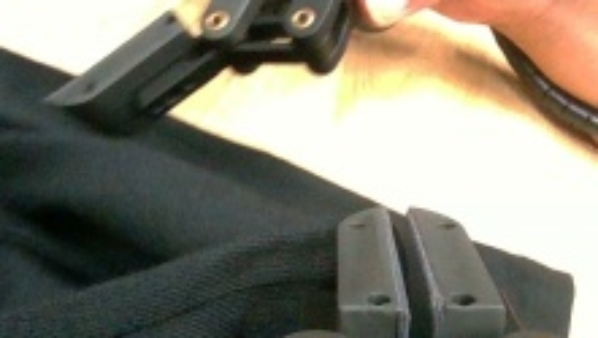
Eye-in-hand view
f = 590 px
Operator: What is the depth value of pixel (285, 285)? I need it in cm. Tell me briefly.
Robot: Pixel (285, 285) has a depth from the camera of 13.8 centimeters.
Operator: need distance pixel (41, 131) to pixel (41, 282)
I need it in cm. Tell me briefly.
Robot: The segment joining pixel (41, 131) and pixel (41, 282) has a length of 4.6 centimeters.
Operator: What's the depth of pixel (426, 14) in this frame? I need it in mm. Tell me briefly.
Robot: From where the picture was taken, pixel (426, 14) is about 303 millimeters away.
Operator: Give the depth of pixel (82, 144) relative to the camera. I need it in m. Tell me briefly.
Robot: From where the picture was taken, pixel (82, 144) is about 0.179 meters away.
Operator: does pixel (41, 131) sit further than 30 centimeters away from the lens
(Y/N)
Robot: N
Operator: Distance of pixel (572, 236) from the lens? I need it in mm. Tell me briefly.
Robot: Measured from the camera, pixel (572, 236) is 242 millimeters away.
